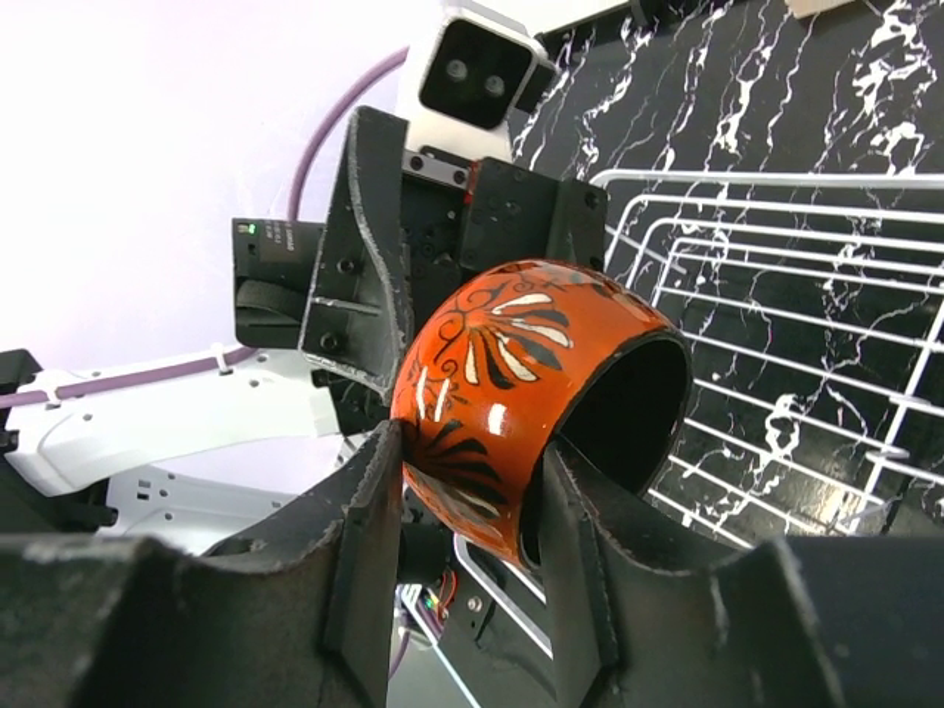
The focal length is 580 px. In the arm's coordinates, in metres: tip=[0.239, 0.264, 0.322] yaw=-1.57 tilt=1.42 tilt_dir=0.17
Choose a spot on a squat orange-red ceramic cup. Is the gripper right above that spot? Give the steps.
Squat orange-red ceramic cup: at (539, 350)
Going straight down, the gripper lands at: (893, 548)
Gap right in the image: about 0.034 m, after correcting for the viewing angle (in raw pixels, the point is left of the landing spot)
Gap up in the image: about 0.008 m
Image right, in the arm's axes = (cos(yaw), sin(yaw)) = (cos(-1.57), sin(-1.57)) = (0.001, -1.000)
Image up, in the arm's axes = (-sin(yaw), cos(yaw)) = (1.000, 0.001)
Move = gap right * image right + gap up * image up = 0.034 * (0.001, -1.000) + 0.008 * (1.000, 0.001) = (0.008, -0.034) m
New position = tip + move = (0.239, 0.264) + (0.008, -0.034) = (0.247, 0.230) m
Distance to move = sqrt(0.008^2 + (-0.034)^2) = 0.035 m
Lined up (within 0.02 m)? 0.035 >= 0.02, so no
